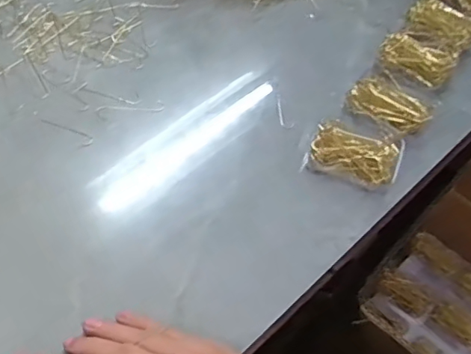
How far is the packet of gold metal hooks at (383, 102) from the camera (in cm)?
49.5
